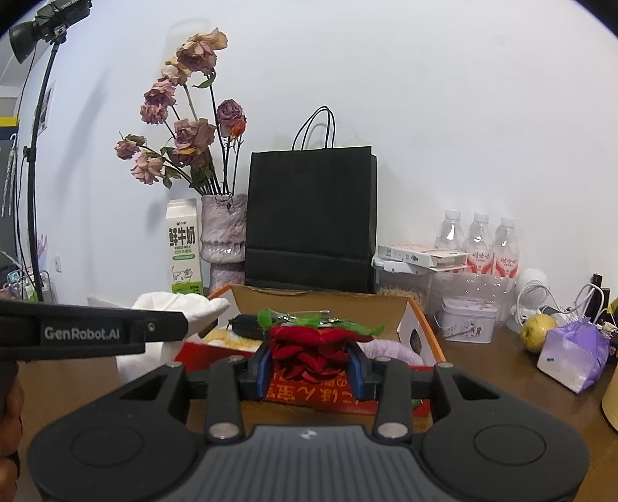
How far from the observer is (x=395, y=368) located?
0.089 m

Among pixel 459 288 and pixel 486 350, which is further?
pixel 459 288

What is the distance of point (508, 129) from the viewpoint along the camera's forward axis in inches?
17.42

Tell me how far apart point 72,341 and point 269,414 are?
9.94 inches

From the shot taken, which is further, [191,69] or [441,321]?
[441,321]

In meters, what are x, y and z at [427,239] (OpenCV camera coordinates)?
(0.248, -0.083, 0.566)

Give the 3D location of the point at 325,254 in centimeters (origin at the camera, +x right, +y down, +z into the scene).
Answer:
(2.7, -4.5, 52.8)

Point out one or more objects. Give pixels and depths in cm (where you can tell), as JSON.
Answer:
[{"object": "purple packet", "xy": [574, 353]}, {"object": "red artificial rose", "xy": [309, 348], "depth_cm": 12.2}, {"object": "pear", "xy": [535, 332], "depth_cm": 36.3}, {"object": "small tin", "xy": [466, 319], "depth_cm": 44.1}]

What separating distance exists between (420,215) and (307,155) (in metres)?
0.261

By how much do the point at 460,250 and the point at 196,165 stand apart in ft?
1.809

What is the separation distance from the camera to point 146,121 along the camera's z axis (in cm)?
50.4

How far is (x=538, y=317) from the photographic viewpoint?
14.69 inches

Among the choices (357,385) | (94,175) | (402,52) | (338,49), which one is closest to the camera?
(357,385)

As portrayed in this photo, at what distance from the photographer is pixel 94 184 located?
881 mm

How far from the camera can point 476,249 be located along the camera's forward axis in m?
0.497

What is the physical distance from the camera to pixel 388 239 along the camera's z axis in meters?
0.594

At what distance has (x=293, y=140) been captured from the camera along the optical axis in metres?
0.605

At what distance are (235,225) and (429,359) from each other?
17.79 inches
